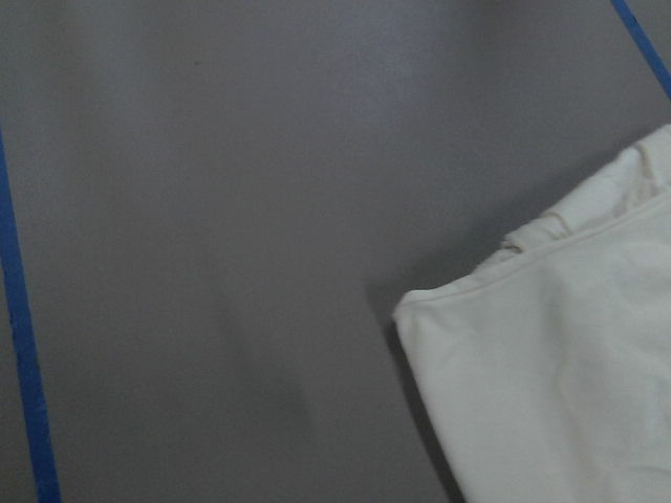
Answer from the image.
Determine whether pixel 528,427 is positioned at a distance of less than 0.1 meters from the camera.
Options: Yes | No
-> No
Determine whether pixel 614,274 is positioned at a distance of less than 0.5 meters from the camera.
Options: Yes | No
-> Yes
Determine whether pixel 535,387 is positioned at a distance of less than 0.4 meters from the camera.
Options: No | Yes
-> Yes
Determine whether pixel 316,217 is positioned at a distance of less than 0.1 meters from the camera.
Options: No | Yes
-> No
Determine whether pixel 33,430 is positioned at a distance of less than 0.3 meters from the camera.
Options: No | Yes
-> Yes
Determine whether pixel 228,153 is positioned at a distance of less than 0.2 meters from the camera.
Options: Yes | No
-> No
